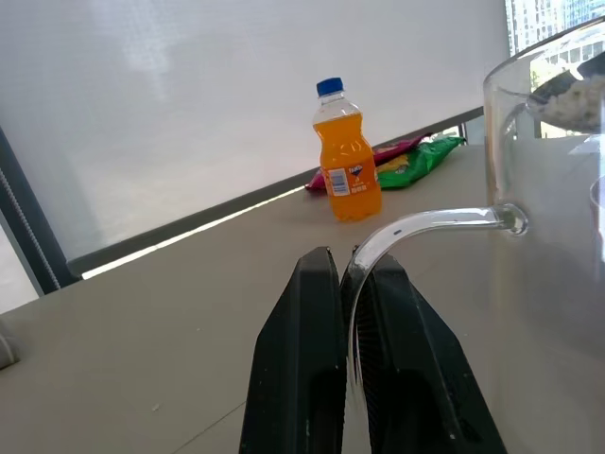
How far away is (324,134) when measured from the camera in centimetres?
42.2

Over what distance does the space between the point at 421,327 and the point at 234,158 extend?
28.42 inches

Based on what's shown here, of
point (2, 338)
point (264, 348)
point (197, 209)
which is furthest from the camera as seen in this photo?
point (197, 209)

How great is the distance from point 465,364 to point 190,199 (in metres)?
0.701

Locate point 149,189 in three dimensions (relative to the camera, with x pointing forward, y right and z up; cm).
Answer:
(67.8, -28.0, 7.2)

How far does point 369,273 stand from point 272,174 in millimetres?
736

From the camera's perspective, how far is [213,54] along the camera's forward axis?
0.700m

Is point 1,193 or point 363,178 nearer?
point 363,178

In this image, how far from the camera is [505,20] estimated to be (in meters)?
1.143

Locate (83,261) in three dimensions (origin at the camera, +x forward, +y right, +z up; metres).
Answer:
(0.619, -0.367, -0.053)

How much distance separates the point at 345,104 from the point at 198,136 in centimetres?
38.2

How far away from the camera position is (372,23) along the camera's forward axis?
87.4 cm

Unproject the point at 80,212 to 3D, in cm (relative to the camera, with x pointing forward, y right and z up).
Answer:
(62.4, -37.6, 2.9)

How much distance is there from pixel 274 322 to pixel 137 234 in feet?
2.198

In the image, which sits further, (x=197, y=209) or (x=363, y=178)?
(x=197, y=209)

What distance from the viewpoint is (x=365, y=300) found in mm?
77

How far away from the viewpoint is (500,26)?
1132 mm

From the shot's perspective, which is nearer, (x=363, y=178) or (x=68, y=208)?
(x=363, y=178)

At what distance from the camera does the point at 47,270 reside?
1.927 ft

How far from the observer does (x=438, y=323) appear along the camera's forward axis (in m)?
0.069

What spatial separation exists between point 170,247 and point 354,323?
1.590 ft

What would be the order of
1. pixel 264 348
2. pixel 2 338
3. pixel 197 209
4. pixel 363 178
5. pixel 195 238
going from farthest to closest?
pixel 197 209
pixel 195 238
pixel 363 178
pixel 2 338
pixel 264 348

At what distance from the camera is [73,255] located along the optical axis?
61.9cm
